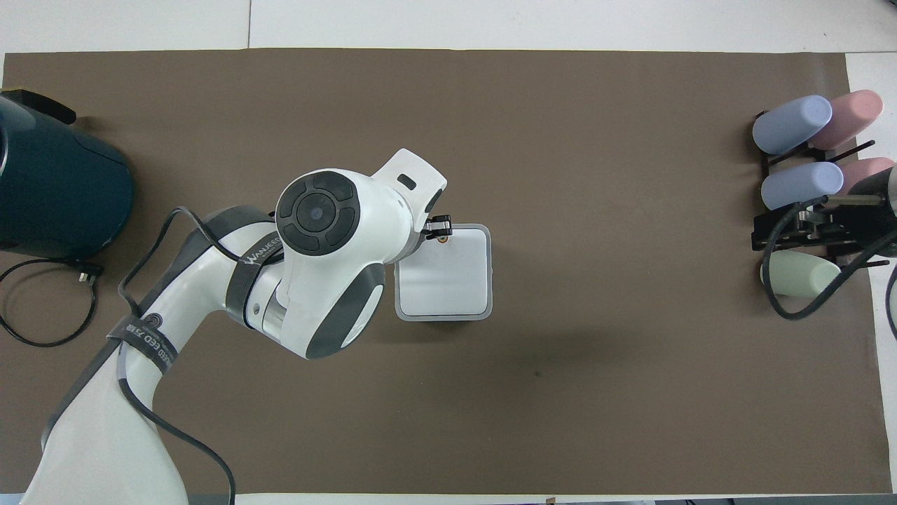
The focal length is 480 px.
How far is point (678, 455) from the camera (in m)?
0.815
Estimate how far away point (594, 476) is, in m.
0.816
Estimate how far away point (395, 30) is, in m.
0.909
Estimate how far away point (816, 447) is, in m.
0.817
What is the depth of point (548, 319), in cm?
84.6
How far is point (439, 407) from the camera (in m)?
0.834
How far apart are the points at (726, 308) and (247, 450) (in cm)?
86.5
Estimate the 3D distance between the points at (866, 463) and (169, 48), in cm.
144.8
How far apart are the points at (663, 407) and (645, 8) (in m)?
0.736
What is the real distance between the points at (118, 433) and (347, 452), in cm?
52.7
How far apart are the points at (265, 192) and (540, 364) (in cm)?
58.2
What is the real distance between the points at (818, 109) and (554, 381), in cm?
60.6
